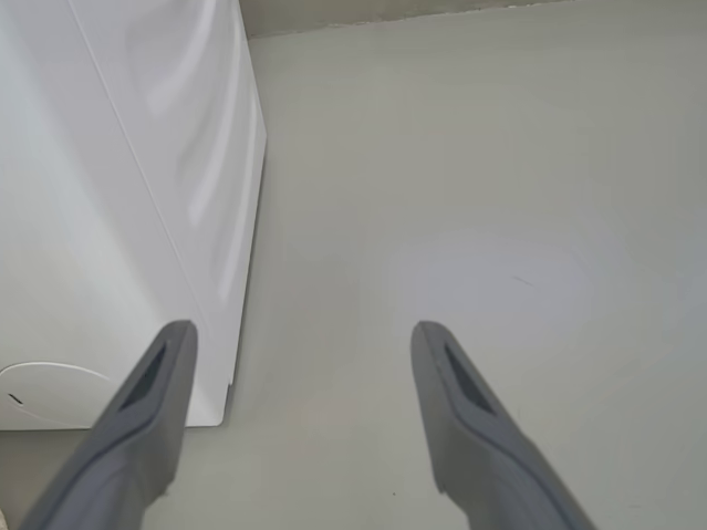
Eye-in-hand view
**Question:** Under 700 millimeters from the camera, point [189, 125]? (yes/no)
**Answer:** yes

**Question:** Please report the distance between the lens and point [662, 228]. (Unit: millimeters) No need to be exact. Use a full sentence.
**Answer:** The range from the camera to point [662, 228] is 566 millimeters.

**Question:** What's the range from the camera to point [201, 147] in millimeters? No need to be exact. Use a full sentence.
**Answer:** The distance from the camera to point [201, 147] is 403 millimeters.

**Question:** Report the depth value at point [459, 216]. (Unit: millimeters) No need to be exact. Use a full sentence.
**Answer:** The distance from the camera to point [459, 216] is 598 millimeters.

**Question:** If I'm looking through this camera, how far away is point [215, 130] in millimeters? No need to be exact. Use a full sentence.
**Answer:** From the lens, point [215, 130] is about 445 millimeters away.

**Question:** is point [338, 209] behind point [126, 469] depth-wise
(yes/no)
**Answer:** yes

